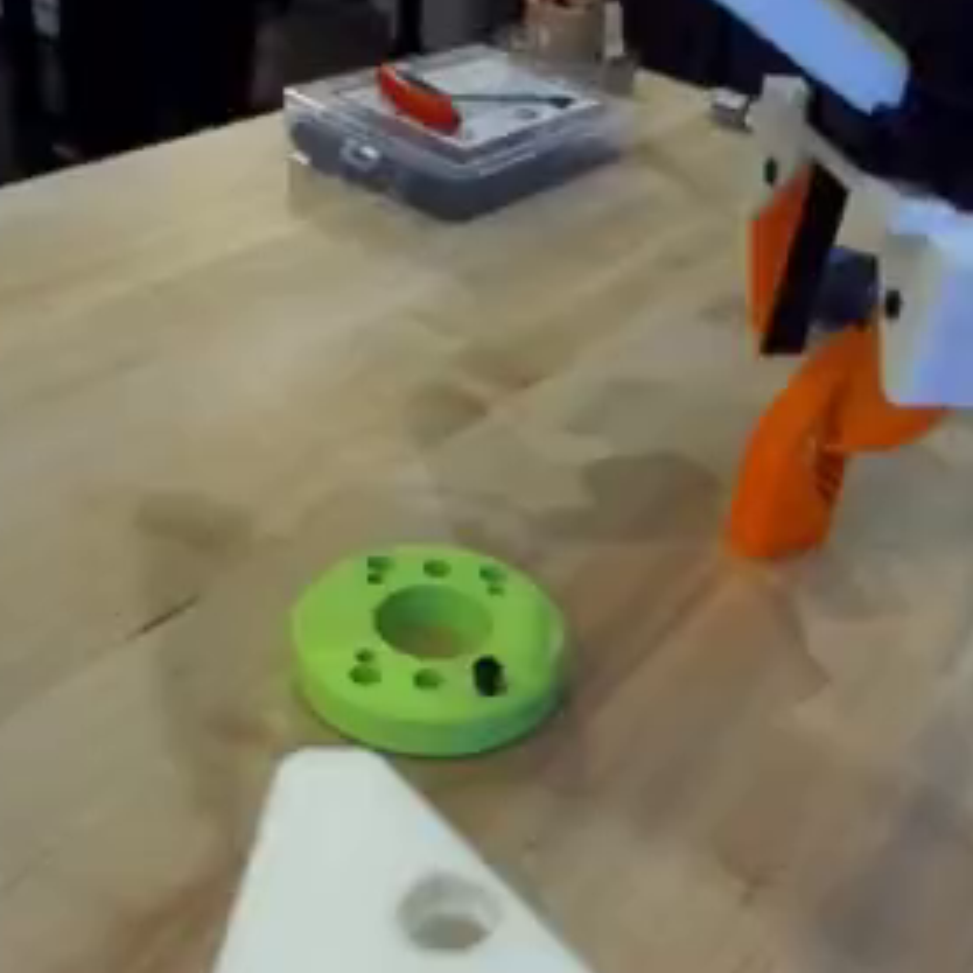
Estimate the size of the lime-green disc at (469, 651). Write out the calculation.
Physical span: about 8.4 cm
Endpoints: (295, 651), (565, 651)
Span in pixels = 565 - 295 = 270 px
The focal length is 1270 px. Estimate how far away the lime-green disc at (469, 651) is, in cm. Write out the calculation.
Distance from the camera = focal length * physical span / span in pixels = 1270 * 8.4 / 270 = 39.5 cm
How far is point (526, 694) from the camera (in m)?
0.391
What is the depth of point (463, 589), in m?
0.426
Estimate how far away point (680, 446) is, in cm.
56.3
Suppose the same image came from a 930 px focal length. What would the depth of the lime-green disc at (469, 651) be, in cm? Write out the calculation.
Distance from the camera = focal length * physical span / span in pixels = 930 * 8.4 / 270 = 28.9 cm
